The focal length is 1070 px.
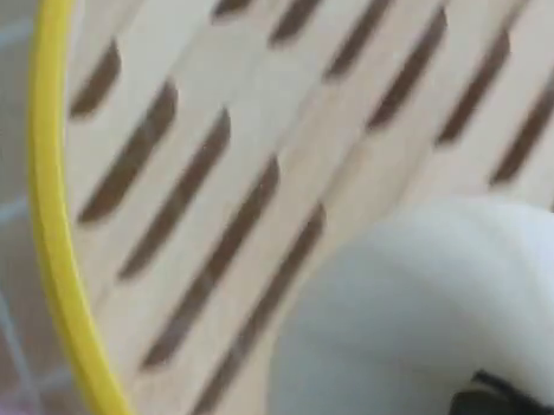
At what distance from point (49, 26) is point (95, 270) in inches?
2.15

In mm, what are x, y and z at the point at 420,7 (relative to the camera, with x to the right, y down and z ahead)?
(32, -45, 250)

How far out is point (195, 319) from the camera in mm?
226

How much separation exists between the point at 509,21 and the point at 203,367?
0.106m

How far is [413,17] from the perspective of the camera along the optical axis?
0.250m

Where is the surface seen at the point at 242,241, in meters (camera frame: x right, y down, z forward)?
(-0.008, 0.007, 0.233)

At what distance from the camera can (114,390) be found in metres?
0.185

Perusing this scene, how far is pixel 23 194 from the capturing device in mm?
256

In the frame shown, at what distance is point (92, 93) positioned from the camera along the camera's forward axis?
22.9cm

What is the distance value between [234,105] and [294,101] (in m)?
0.013

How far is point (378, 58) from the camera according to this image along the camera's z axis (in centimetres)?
24.6

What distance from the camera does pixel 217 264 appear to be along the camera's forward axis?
23.1cm

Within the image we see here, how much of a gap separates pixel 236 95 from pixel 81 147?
37 mm

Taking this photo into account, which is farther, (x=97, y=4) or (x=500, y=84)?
(x=500, y=84)

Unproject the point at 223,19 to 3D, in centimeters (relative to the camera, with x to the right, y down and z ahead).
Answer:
(-1.2, -4.2, 24.1)

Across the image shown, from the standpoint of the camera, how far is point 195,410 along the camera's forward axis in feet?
0.724

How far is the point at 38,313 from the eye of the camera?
0.251m

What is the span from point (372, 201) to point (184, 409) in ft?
0.201

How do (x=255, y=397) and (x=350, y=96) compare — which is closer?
(x=255, y=397)

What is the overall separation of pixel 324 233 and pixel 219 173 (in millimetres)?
26
